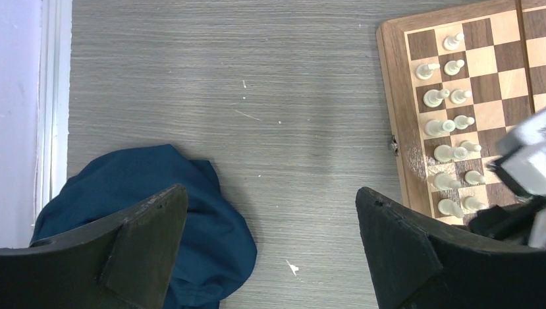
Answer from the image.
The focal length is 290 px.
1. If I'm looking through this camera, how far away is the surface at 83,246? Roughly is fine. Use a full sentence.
The estimated depth of the surface at 83,246 from the camera is 7 centimeters.
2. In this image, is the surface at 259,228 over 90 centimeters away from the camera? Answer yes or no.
no
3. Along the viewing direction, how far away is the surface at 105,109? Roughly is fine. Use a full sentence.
The camera is separated from the surface at 105,109 by 39 centimeters.
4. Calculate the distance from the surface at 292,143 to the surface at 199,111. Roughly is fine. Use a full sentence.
A string stretched from the surface at 292,143 to the surface at 199,111 would measure 13 centimeters.
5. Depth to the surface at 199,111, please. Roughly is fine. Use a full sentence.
As far as I can tell, the surface at 199,111 is 37 centimeters from the camera.
